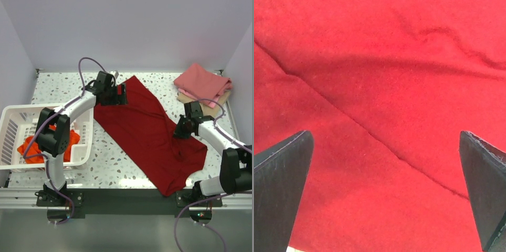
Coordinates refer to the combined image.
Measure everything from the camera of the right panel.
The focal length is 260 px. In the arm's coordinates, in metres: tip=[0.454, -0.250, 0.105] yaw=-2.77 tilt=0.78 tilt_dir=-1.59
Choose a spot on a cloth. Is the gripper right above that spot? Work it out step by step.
Cloth: pixel (401, 50)
Spot straight below the gripper: (353, 108)
Offset right in the image ≈ 0.044 m
Offset up in the image ≈ 0.050 m
Image right, in the arm's axes = (cos(yaw), sin(yaw)) = (cos(-2.77), sin(-2.77)) = (-0.932, -0.363)
Image up, in the arm's axes = (-sin(yaw), cos(yaw)) = (0.363, -0.932)
Move = offset right · image right + offset up · image up = 0.044 · (-0.932, -0.363) + 0.050 · (0.363, -0.932) = (-0.023, -0.063) m
Goal = tip + move = (0.454, -0.250) + (-0.023, -0.063) = (0.431, -0.313) m
Length of the move = √((-0.023)² + (-0.063)²) = 0.067 m
Lined up (within 0.02 m)? 0.067 ≥ 0.02, so no
